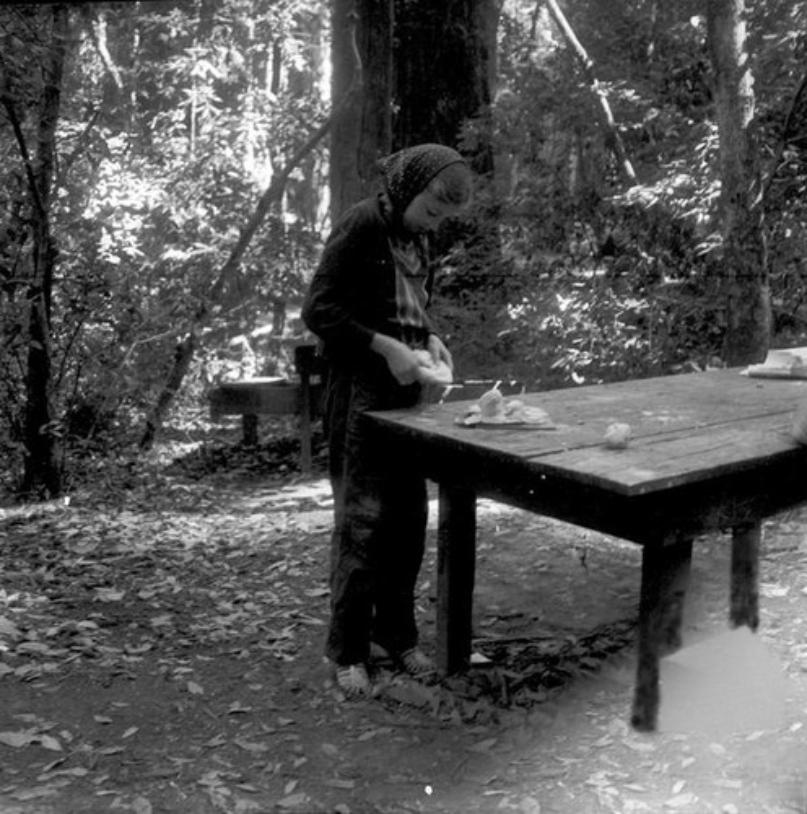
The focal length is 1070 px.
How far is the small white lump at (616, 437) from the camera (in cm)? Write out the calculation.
Opposite edges: (604, 436), (631, 436)
Real size ~ 8.2 cm
Size in pixels = 631 - 604 = 27 px
Distance = focal length * real size / size in pixels = 1070 * 8.2 / 27 = 325.0 cm
